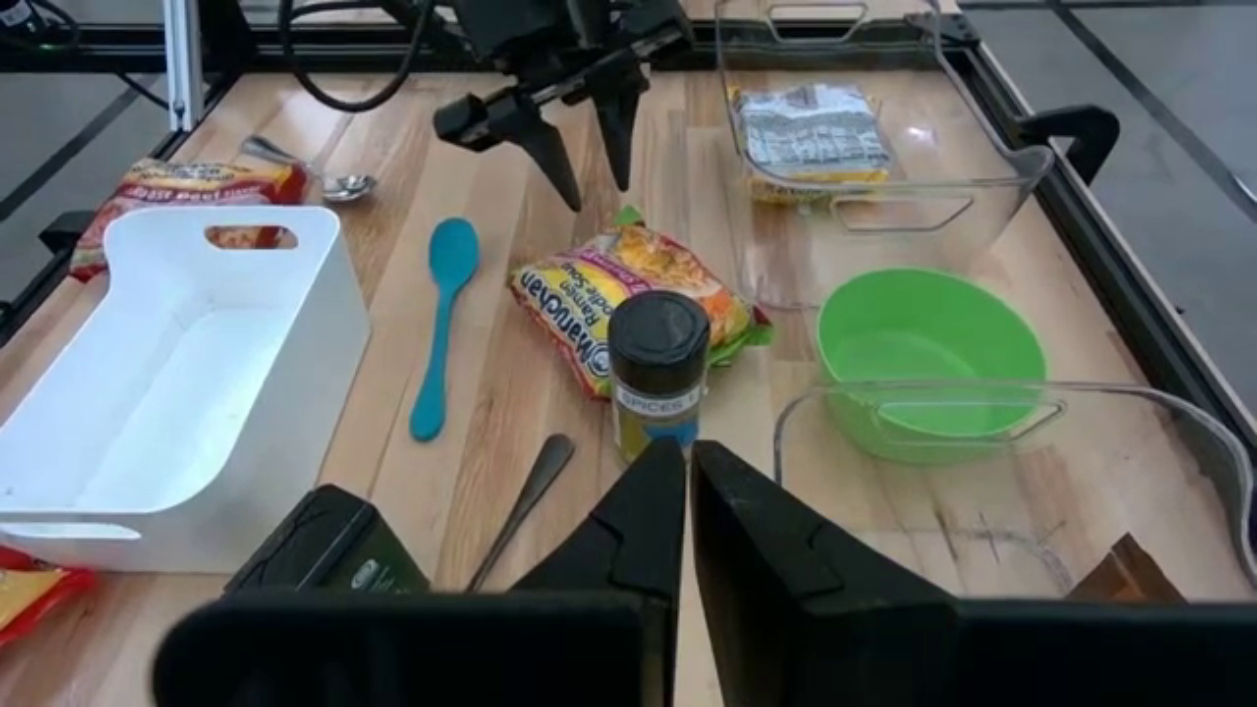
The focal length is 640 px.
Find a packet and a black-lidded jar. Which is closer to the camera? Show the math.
Packet: pixel (570, 287), depth ≈ 38.0 cm
Black-lidded jar: pixel (660, 325), depth ≈ 27.5 cm
Comparison: 27.5 < 38.0
Answer: black-lidded jar
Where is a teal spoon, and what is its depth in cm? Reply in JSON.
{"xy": [452, 248], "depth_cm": 45.4}
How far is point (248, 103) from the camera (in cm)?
61.8
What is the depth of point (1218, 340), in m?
1.587
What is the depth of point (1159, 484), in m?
0.336
